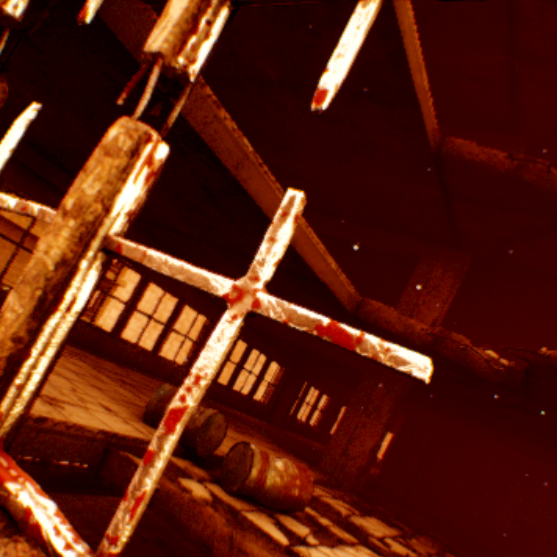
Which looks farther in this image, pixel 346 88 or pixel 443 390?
pixel 443 390

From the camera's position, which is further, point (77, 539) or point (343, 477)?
point (343, 477)

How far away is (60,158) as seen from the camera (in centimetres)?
769

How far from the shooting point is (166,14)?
5.88ft

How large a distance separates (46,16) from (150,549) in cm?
981

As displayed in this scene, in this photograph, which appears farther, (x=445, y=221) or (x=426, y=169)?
(x=445, y=221)

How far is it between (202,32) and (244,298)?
3.39 ft

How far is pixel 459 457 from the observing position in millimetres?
14106

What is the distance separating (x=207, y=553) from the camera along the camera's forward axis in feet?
36.2

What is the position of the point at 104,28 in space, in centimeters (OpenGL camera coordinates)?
(-119, 166, -350)

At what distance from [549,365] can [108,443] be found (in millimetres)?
4817

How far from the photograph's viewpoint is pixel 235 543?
4.07 m

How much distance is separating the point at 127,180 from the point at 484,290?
1245 centimetres

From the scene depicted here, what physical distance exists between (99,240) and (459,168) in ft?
26.2

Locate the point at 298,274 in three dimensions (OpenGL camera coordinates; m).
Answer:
(0.26, 0.02, -7.19)

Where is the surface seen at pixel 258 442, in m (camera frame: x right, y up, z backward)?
(-0.41, -3.30, -9.74)

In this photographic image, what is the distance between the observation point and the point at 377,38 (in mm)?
6853

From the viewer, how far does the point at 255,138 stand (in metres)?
11.1

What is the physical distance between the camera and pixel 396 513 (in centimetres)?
981

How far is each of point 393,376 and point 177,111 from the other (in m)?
9.85

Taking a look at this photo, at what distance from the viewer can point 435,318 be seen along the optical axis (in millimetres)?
10978

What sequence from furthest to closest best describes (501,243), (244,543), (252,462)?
(501,243), (252,462), (244,543)

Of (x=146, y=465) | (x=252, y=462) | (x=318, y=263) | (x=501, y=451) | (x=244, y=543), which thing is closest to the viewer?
(x=146, y=465)
